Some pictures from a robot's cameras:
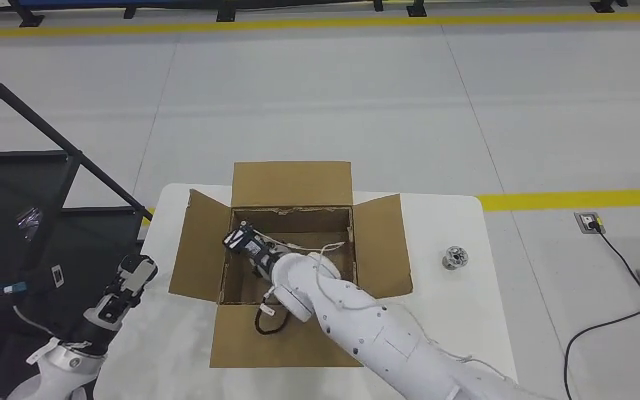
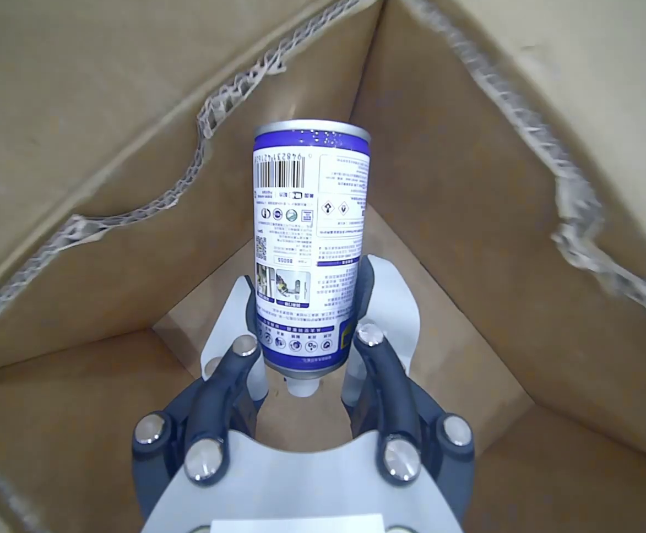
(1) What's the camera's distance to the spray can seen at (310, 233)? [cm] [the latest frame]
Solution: 9.1 centimeters
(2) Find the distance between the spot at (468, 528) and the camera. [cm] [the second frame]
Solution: 19.7 centimeters
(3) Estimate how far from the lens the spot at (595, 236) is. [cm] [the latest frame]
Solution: 9.5 centimeters
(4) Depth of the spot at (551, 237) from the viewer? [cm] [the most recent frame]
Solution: 10.7 centimeters
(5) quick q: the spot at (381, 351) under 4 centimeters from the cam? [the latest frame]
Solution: no
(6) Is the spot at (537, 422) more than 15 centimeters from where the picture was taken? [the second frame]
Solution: yes
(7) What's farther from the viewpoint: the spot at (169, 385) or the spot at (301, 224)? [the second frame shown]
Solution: the spot at (169, 385)
